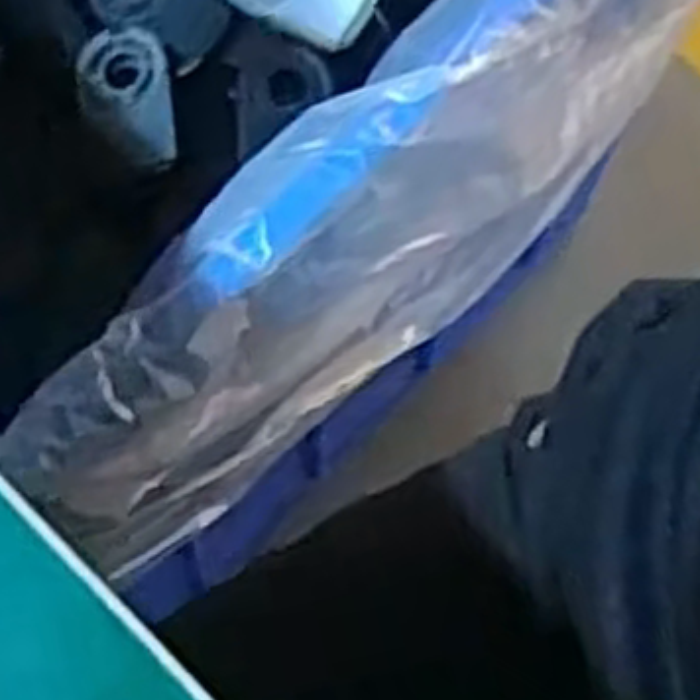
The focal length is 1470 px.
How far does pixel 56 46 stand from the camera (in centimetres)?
85.4

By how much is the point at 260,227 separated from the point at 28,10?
1.116 ft

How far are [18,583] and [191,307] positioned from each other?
0.329 metres

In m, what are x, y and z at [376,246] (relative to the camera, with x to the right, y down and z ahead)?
(0.012, -0.047, 0.665)

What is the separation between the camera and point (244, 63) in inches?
33.19

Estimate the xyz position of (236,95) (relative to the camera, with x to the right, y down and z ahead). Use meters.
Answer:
(-0.065, -0.147, 0.846)

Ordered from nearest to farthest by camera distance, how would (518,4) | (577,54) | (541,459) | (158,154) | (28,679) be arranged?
(28,679) < (541,459) < (518,4) < (577,54) < (158,154)

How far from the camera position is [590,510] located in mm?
490

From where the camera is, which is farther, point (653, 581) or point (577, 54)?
point (577, 54)

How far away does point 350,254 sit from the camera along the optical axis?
2.136 feet

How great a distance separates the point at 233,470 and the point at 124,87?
9.73 inches

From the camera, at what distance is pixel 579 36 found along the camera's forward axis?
2.232ft

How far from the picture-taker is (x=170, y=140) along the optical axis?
81.6 centimetres

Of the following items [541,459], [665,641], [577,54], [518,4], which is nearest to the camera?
[665,641]

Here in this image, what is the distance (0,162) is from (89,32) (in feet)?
0.314

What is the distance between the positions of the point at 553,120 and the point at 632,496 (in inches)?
11.79

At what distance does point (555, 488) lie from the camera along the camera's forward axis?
51.7 cm

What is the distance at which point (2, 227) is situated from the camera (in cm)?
82.5

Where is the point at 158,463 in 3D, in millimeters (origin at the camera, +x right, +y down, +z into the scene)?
(-82, 48, 624)

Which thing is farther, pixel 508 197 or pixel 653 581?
pixel 508 197

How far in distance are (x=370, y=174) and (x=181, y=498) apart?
0.178 meters

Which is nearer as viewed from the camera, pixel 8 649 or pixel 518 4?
pixel 8 649

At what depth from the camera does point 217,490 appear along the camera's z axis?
706 mm
